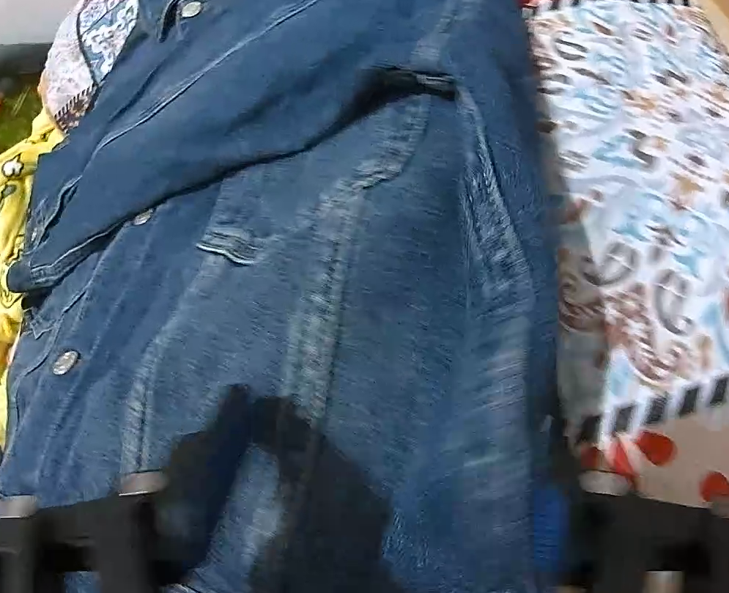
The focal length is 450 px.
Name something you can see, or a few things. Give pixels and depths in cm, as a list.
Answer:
- bedspread [712, 209]: 10.8 cm
- jacket [309, 209]: 16.6 cm

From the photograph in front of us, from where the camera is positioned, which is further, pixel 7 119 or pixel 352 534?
pixel 7 119

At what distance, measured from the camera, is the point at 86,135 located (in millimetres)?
360

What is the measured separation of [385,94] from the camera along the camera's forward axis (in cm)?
18.3

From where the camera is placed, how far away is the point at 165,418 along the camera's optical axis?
149 mm

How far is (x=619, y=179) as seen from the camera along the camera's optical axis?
0.124 m

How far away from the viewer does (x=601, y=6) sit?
0.143m

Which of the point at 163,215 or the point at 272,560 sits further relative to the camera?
the point at 163,215

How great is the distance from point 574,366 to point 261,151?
17.1cm

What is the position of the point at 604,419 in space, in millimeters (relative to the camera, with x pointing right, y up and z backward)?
(64, -33, -106)

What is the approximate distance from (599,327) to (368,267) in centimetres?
7.1

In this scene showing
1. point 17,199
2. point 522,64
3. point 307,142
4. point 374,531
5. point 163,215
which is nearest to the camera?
point 374,531

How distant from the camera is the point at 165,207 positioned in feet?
0.797

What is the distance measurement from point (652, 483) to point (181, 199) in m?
0.253

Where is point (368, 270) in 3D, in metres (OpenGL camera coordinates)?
(0.001, 0.008, -0.138)

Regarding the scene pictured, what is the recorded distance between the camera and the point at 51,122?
1.970ft

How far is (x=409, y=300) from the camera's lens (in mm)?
130

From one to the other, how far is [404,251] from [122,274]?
0.170 meters
